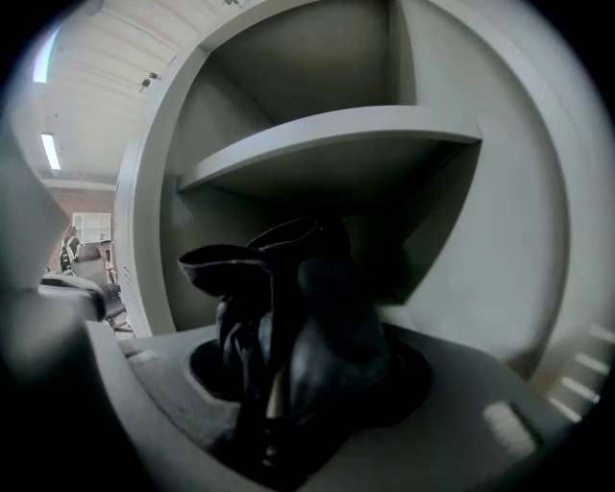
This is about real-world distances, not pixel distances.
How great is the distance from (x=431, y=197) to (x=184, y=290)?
0.312 m

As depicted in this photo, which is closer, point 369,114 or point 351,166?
point 369,114

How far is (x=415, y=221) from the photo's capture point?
0.624ft

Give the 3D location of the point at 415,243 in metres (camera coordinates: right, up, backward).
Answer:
(0.164, 0.002, -0.192)

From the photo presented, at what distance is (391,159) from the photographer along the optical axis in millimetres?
115

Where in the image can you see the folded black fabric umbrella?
(317, 308)

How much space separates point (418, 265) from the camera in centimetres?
18.1

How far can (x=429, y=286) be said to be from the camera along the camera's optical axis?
145mm

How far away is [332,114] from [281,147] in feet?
0.139

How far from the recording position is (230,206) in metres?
0.218

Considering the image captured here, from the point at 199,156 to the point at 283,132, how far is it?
0.492ft

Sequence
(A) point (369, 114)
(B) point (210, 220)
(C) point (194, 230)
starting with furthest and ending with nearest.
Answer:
1. (B) point (210, 220)
2. (C) point (194, 230)
3. (A) point (369, 114)

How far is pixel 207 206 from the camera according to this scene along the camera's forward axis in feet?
0.579

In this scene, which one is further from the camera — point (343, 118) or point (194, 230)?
point (194, 230)

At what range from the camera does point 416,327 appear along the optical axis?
0.539ft

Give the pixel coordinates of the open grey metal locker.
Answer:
(499,250)

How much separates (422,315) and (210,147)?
0.382 metres

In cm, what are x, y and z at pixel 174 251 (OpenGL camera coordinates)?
(-15.4, -0.8, -13.2)

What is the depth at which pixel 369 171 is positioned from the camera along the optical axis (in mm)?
147
